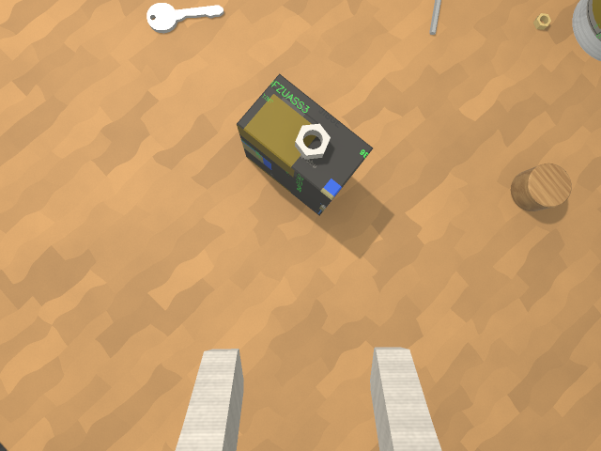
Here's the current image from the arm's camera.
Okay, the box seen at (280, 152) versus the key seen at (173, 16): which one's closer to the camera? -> box
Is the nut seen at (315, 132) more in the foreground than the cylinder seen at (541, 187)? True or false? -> true
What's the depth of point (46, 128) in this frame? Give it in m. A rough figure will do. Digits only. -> 0.30
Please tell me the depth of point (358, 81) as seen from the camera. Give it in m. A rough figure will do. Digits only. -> 0.31
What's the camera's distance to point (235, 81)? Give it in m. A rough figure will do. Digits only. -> 0.31
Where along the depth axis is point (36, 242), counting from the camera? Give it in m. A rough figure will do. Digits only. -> 0.29
